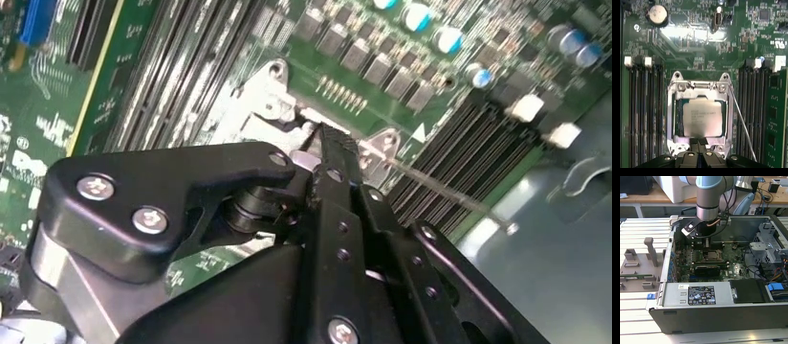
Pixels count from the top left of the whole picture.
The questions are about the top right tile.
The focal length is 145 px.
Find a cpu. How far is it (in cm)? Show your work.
Location: (703, 117)
Endpoints: (683, 117), (722, 117)
Span in pixels = 722 - 683 = 39 px
True span ≈ 4.5 cm
Depth = focal length · true span / span in pixels = 145 · 4.5 / 39 = 16.7 cm
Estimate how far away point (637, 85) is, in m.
0.163
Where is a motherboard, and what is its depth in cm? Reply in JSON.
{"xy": [693, 47], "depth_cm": 16.8}
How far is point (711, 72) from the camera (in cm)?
17.0
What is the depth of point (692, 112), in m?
0.162
